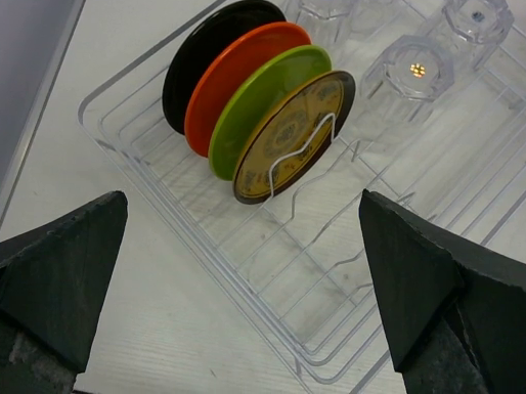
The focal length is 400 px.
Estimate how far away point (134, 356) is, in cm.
37.8
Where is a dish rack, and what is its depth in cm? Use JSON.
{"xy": [286, 256], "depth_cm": 40.9}
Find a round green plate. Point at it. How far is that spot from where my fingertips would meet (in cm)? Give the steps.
Where the fingertips would meet: at (239, 217), depth ≈ 14.8 cm
Round green plate: at (294, 67), depth ≈ 33.4 cm
Ahead = object depth - fingertip depth = 33.4 - 14.8 = 18.6 cm
Right of the fingertips ≈ 3.6 cm
Down from the fingertips ≈ -9.5 cm
Total distance = √(ahead² + right² + down²) = √(18.6² + 3.6² + (-9.5)²) = 21.2 cm
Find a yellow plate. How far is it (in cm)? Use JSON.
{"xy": [288, 127], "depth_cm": 33.8}
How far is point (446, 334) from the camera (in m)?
0.08
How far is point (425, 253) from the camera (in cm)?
9.0
